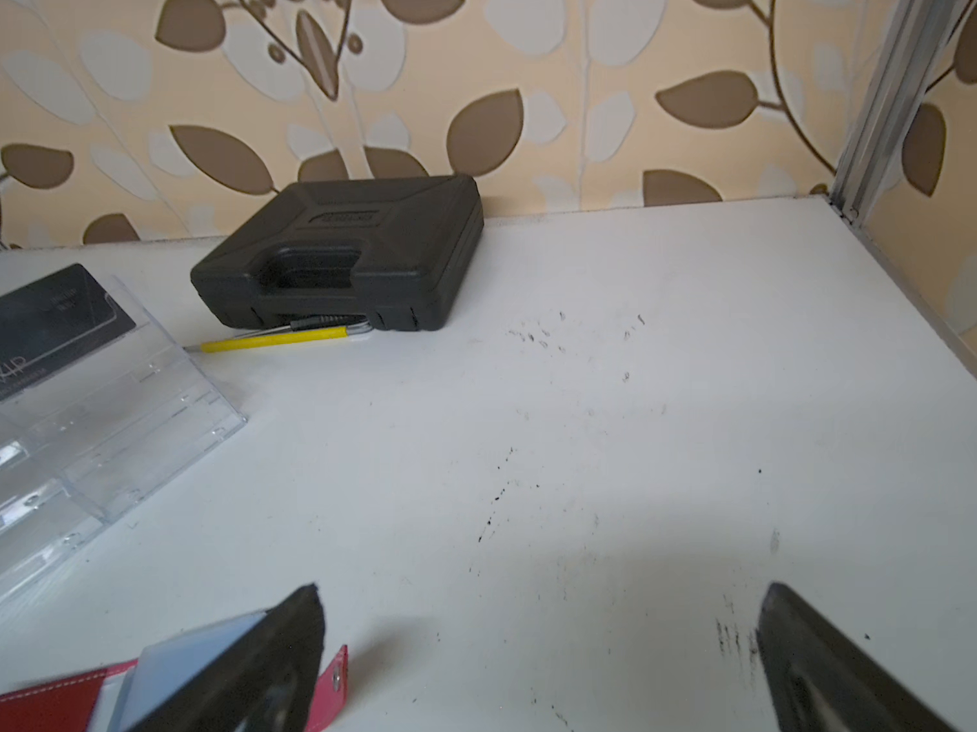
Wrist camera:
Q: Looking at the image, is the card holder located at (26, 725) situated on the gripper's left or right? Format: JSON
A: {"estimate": "left"}
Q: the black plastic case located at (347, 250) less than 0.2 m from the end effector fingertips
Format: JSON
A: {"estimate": false}
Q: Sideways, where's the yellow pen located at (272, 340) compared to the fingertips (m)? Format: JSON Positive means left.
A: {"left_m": 0.249}
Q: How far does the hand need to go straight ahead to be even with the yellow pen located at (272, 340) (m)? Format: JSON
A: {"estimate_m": 0.312}
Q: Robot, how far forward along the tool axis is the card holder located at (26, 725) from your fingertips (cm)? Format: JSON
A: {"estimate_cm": 5.6}
